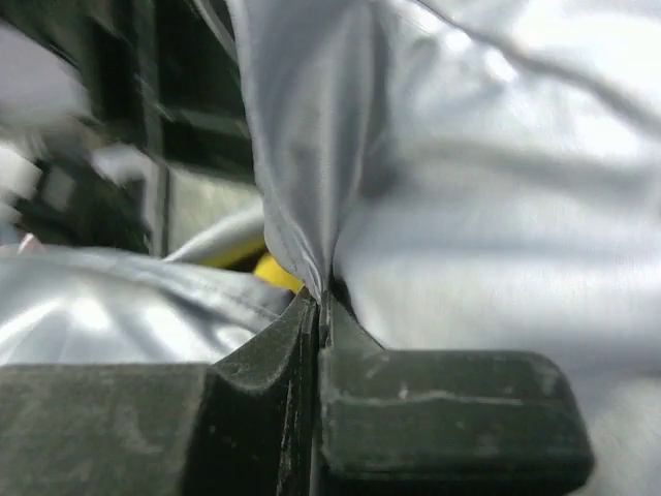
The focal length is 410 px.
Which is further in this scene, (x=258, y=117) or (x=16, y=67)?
(x=16, y=67)

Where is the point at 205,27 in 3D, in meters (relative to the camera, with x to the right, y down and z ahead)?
(-0.048, -0.078, 0.145)

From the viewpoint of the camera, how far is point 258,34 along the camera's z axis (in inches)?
5.76

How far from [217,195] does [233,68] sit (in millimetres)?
380

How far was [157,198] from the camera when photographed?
1.740ft

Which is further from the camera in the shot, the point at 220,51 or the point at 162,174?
the point at 162,174

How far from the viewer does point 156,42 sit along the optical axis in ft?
0.473

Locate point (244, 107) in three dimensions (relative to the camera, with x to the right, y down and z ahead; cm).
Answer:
(-3.6, -5.3, 15.7)

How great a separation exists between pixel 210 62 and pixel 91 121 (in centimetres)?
5.0

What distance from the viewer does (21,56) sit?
58.9cm

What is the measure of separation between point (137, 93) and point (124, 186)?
425 millimetres

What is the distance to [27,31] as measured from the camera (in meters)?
0.169

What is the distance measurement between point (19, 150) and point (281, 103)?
1.180 feet

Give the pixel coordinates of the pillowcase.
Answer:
[310,186]

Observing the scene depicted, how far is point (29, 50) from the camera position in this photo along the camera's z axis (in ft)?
1.909

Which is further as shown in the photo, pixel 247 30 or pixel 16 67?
pixel 16 67

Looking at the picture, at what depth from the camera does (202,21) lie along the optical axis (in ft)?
0.472

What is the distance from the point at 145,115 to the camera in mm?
158
